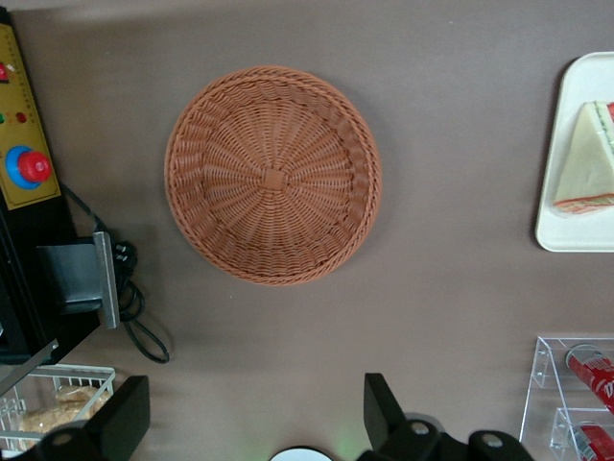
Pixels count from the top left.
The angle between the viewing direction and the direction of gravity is 18°.
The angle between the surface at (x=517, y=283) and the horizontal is 0°.
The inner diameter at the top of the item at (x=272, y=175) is 27.3 cm.
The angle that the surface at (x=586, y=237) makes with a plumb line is 89°.
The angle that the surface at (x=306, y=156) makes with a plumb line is 89°.
